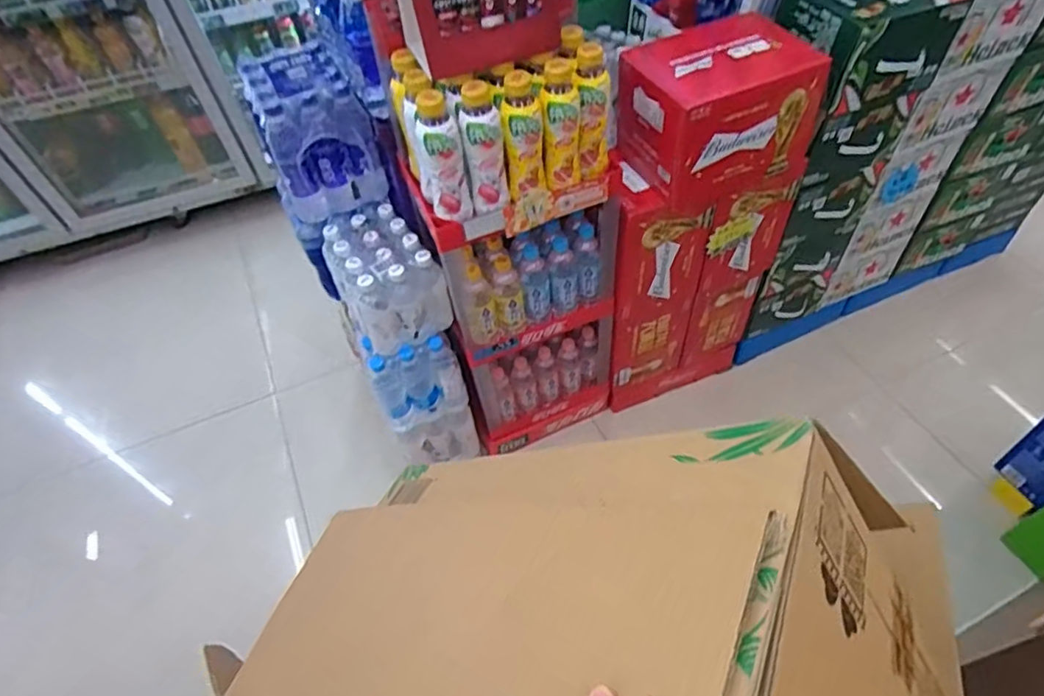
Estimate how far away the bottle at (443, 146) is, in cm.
92.0
